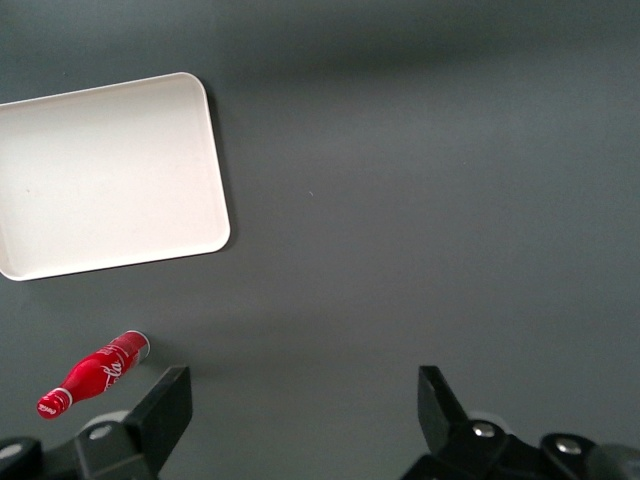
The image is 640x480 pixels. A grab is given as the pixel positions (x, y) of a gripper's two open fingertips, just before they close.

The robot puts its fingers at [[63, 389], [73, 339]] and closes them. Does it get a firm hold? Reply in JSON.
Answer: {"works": false, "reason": "finger_hits_object"}

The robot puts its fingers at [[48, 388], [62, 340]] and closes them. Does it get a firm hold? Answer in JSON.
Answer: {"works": false, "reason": "finger_hits_object"}

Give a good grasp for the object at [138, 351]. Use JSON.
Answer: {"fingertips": [[59, 375], [85, 406]]}

